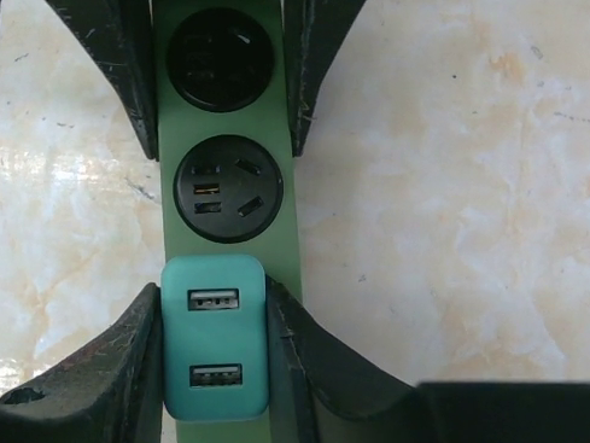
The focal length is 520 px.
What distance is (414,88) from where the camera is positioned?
0.22 m

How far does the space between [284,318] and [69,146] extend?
0.13 m

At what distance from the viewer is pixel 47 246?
19.4 centimetres

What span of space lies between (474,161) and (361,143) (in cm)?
4.7

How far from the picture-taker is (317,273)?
20.8 centimetres

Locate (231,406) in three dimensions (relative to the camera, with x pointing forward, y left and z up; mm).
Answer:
(124, 15, -44)

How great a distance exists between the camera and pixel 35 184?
0.639 ft

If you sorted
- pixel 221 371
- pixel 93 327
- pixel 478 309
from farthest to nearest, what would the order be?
1. pixel 478 309
2. pixel 93 327
3. pixel 221 371

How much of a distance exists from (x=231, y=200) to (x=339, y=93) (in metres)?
0.07

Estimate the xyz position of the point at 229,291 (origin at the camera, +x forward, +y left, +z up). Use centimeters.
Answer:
(12.6, 1.6, -1.7)

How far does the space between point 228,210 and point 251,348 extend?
61 millimetres

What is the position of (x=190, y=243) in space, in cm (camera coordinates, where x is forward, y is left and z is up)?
(17.3, 3.5, -0.7)

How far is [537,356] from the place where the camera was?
0.22 meters

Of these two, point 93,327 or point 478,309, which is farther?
point 478,309

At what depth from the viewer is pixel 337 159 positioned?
0.695 ft

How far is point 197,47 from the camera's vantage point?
0.17m

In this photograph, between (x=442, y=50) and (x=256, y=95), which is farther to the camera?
(x=442, y=50)

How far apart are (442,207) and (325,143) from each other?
5.3 cm

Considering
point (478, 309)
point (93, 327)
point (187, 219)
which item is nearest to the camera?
point (187, 219)

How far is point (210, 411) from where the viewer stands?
0.12 meters

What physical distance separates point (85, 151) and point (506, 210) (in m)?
0.17

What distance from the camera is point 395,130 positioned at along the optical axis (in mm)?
216

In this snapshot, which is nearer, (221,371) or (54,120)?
(221,371)
